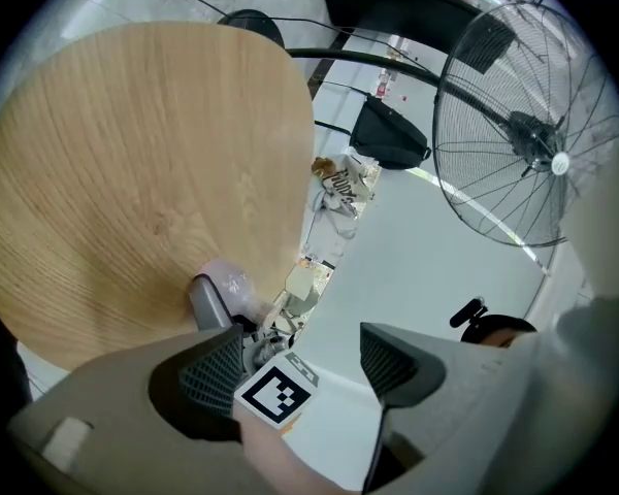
From the lens, the container located at (225, 285) is about 6.8 inches away.
Ranking the spot at pixel (282, 120) and the spot at pixel (424, 250) by depth, the farther comes out as the spot at pixel (424, 250).
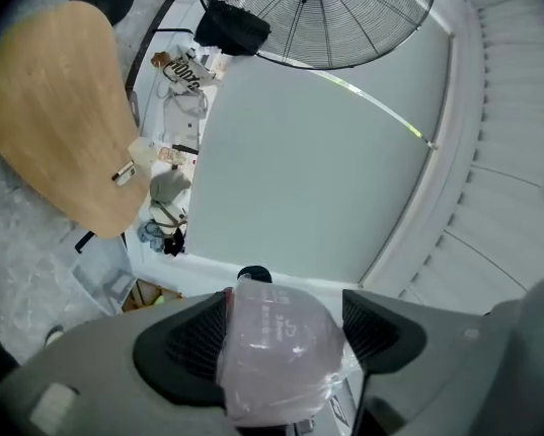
From the lens, the spot at pixel (211, 210) is about 46.9 inches away.
